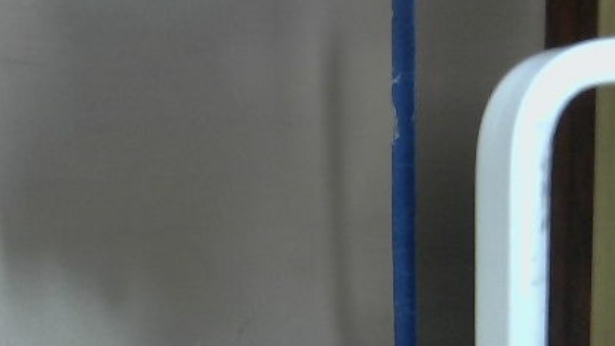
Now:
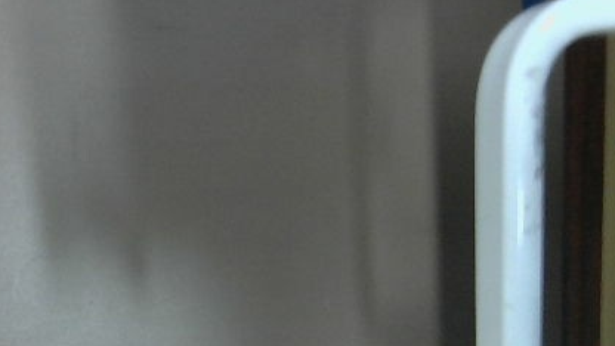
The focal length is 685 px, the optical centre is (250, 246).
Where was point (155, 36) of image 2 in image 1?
[4, 70]
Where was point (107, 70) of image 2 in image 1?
out of view
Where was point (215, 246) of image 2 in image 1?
[76, 291]
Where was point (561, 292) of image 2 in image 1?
[439, 328]
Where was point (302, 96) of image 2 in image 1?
[166, 133]
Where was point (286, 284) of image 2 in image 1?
[154, 329]
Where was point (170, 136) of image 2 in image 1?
[24, 176]
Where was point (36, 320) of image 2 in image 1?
out of view
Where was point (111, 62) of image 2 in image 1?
out of view
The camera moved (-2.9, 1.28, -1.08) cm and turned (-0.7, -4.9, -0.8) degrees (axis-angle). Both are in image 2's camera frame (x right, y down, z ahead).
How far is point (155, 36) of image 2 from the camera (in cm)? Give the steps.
Match in image 1: (4, 70)
Lens distortion: small
With the camera's turn undone = (4, 70) rotated by (0.7, 4.9, 0.8) degrees = (70, 63)
Disparity in x = 70 - 155 = -85 px
Pixels from centre = 70 - 250 = -180 px
Depth = (focal length * move right - pixels from centre * move ahead) / disparity = (685 * (-2.9) - (-180) * (-1.08)) / (-85) = (-1986.5 - 194.4) / (-85) = -2180.9 / (-85) = 25.7 cm
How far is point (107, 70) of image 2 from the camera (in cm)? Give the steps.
Match in image 1: out of view, so can't triangulate
Depth: about 25.7 cm
